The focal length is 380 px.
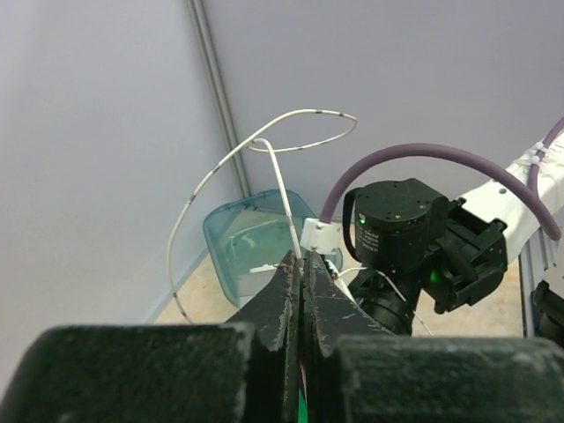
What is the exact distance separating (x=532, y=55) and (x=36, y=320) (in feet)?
3.13

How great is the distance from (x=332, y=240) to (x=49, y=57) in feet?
1.92

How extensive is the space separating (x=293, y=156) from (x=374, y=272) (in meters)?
0.74

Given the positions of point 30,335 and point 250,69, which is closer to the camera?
point 30,335

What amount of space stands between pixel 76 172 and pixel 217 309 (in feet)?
1.25

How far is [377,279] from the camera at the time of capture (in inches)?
11.72

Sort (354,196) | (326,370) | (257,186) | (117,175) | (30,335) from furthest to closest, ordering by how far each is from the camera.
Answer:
(257,186)
(117,175)
(30,335)
(354,196)
(326,370)

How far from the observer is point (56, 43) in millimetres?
599

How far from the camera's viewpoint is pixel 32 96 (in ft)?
1.90

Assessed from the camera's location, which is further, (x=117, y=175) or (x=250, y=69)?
(x=250, y=69)

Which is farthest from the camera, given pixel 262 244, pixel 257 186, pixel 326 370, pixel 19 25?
pixel 257 186

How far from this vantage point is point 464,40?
68.1 centimetres

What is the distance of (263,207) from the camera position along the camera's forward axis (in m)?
1.04

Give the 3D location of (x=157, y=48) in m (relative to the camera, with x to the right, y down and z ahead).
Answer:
(-0.251, -0.331, 0.780)

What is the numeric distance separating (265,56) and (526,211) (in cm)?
69.2

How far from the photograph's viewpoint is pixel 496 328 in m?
0.67

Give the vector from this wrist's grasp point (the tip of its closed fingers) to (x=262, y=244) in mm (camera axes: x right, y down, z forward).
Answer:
(-56, 63, 810)

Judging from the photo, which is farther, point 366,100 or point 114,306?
point 366,100

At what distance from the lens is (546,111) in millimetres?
696

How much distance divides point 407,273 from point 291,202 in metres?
0.69

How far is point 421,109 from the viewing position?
2.601 ft

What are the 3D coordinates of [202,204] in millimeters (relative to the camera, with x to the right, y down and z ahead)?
(-200, -19, 975)

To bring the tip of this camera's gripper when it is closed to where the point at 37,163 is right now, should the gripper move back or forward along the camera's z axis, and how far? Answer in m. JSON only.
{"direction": "forward", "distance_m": 0.447}

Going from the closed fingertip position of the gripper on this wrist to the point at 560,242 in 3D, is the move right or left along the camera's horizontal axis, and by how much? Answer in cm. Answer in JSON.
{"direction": "right", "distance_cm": 37.4}

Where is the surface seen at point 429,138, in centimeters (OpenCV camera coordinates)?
(32.7, -16.1, 82.4)

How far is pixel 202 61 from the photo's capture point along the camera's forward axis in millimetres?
909

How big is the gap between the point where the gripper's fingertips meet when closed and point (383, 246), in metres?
0.14
